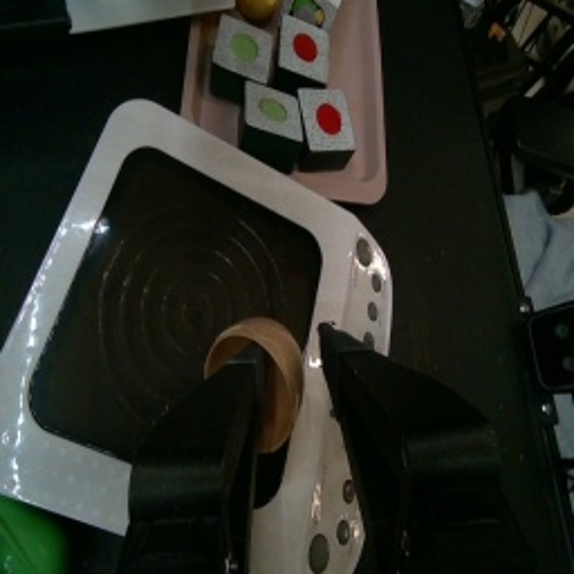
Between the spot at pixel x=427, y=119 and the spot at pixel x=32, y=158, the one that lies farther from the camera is the spot at pixel x=427, y=119.
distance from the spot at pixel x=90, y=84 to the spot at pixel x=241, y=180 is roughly eleven centimetres
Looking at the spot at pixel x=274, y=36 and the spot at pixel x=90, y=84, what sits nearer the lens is the spot at pixel x=90, y=84.
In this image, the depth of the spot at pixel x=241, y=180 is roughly nineteen centimetres.
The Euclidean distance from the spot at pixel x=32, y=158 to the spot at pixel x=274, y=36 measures eighteen centimetres.
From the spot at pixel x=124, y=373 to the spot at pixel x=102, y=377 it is one centimetre.
